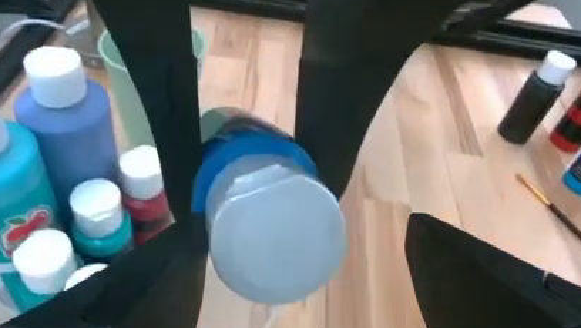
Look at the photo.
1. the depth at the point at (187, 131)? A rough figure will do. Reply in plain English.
I'd say 0.11 m.
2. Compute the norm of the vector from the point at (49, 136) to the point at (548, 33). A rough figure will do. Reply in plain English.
Around 0.69 m.
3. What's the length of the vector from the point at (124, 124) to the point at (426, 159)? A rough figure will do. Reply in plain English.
~0.29 m
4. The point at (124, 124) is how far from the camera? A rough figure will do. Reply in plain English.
It's roughly 0.39 m from the lens.
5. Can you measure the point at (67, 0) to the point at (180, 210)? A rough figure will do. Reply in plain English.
Around 0.54 m.
